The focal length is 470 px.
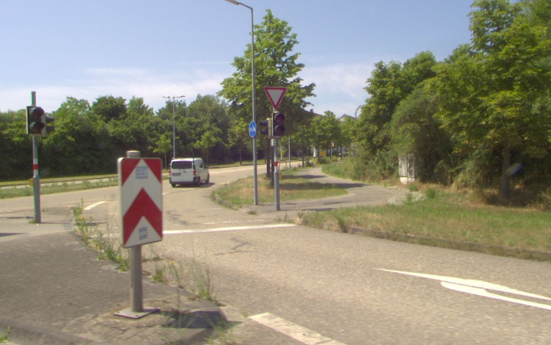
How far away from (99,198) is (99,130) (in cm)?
4260

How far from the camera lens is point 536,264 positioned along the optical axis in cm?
730

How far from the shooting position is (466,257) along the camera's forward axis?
788cm

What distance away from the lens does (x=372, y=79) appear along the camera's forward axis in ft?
94.8

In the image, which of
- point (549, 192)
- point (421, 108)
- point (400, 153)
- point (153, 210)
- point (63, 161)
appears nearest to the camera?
point (153, 210)

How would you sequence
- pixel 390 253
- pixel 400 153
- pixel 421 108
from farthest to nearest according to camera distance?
pixel 400 153
pixel 421 108
pixel 390 253

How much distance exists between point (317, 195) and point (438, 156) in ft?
19.0

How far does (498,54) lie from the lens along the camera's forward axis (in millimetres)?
14739

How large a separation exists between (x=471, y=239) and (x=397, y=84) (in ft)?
67.5

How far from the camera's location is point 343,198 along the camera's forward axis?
18877 millimetres

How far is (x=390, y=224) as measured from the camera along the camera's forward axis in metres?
10.7

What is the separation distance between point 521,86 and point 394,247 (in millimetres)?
9553

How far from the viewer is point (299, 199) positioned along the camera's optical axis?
19.1m

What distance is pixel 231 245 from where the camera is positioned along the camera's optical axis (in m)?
9.00

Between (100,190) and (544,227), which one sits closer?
(544,227)

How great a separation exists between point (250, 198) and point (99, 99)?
199ft

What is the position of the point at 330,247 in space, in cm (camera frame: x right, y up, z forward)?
(102, -134, 885)

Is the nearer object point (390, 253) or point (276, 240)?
point (390, 253)

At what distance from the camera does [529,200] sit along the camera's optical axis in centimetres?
1546

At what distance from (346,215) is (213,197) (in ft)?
36.1

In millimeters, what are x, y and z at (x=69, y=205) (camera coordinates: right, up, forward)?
(-8437, -1294, 18853)

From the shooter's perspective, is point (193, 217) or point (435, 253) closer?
point (435, 253)

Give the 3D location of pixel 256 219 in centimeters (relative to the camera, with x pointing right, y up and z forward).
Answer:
(-56, -132, 1376)
